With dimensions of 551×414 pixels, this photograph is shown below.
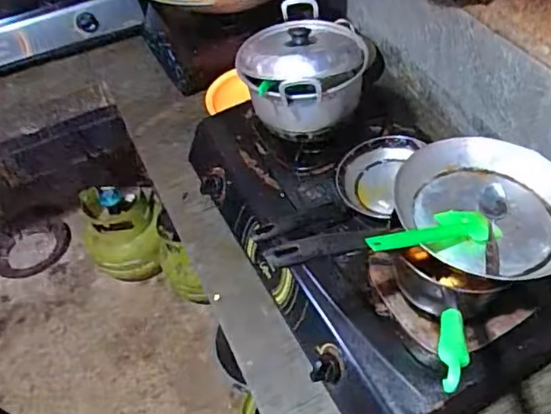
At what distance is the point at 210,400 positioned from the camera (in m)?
1.504

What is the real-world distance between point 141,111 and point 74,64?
0.552 feet

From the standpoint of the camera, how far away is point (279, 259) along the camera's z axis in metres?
0.612

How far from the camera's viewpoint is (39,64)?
4.197 feet

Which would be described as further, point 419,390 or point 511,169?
point 511,169

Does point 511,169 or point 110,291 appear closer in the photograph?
point 511,169

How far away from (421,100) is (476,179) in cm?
41.5

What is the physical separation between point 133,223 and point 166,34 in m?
0.549

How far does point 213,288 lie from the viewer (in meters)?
0.960

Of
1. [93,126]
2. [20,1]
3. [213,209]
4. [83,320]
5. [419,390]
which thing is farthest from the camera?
[93,126]

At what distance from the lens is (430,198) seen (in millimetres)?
767

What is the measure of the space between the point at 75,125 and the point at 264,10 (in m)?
0.989

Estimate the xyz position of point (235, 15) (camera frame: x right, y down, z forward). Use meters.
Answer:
(-0.075, -0.382, 1.157)

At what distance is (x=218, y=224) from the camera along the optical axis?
1.060 m

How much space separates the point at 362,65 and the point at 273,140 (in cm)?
21.2

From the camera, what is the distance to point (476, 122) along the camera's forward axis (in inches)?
40.95

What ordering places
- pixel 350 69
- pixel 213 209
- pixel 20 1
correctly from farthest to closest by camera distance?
1. pixel 20 1
2. pixel 213 209
3. pixel 350 69

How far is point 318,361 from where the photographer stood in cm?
76.4

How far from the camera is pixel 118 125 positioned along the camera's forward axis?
72.39 inches

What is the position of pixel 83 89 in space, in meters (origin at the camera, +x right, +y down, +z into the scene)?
(-0.404, -0.251, 1.289)

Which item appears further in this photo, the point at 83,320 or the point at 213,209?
the point at 83,320

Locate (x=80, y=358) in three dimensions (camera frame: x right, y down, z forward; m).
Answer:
(-0.515, 0.406, 1.615)

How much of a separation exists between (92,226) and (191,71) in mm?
580
